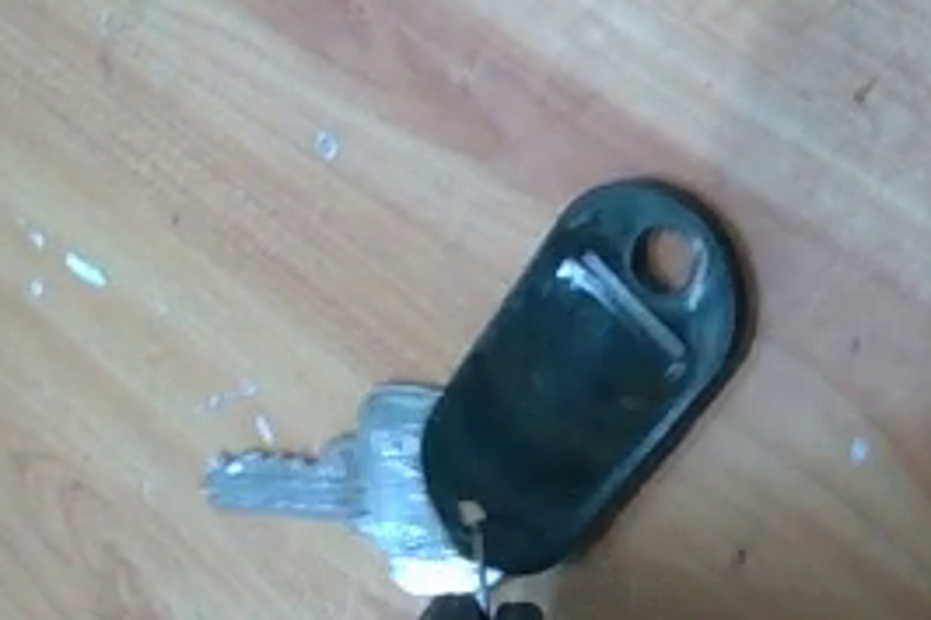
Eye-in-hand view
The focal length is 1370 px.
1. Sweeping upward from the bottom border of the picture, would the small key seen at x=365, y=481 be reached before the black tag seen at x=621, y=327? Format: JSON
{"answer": "yes"}
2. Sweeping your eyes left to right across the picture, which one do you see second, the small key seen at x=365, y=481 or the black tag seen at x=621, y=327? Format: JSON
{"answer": "the black tag"}
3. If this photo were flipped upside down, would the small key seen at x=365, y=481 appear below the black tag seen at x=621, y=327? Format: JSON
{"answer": "no"}
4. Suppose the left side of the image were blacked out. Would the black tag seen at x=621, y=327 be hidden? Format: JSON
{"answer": "no"}
